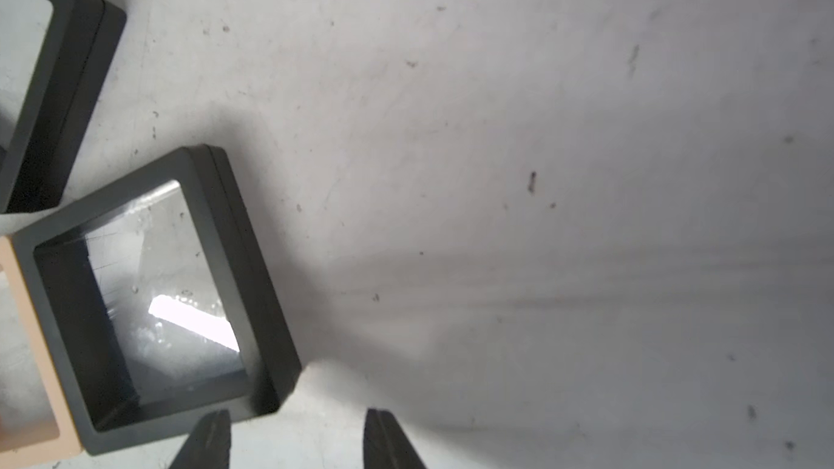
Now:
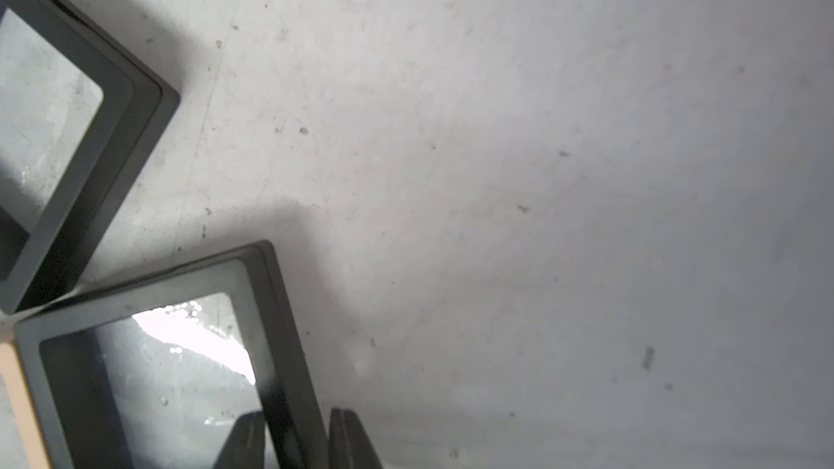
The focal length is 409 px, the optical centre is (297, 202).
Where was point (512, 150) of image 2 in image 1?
[397, 14]
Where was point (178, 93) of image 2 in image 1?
[123, 13]
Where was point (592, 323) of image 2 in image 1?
[481, 158]
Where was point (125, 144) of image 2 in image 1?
[78, 55]
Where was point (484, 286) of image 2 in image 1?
[387, 140]
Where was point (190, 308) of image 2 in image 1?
[148, 200]
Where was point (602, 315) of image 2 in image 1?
[489, 150]
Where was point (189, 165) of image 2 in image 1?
[137, 75]
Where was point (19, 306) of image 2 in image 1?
[8, 208]
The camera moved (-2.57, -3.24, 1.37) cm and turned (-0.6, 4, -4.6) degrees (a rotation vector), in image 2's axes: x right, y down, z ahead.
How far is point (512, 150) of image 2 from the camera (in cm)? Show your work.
Match in image 1: (397, 14)
Lens distortion: small, but non-square pixels can throw off triangulation
Estimated depth ≈ 8.9 cm
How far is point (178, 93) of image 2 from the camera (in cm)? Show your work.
Match in image 1: (123, 13)
Lens distortion: small, but non-square pixels can throw off triangulation
Estimated depth ≈ 10.4 cm
